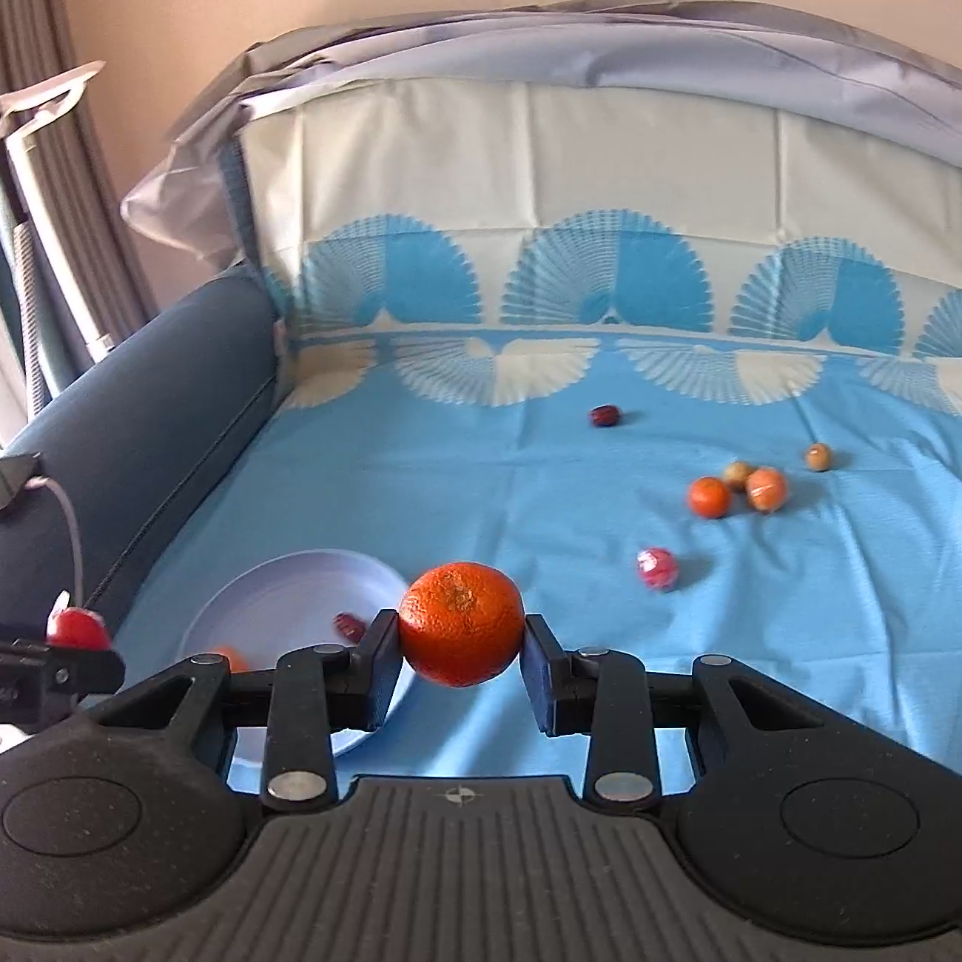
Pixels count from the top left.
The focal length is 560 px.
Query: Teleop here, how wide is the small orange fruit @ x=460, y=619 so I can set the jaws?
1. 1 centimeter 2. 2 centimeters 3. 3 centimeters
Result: 3. 3 centimeters
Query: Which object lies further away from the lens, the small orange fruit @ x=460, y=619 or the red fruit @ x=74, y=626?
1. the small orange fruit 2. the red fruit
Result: 2. the red fruit
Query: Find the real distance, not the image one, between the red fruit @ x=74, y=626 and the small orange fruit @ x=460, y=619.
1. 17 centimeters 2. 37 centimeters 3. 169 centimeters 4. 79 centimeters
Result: 1. 17 centimeters
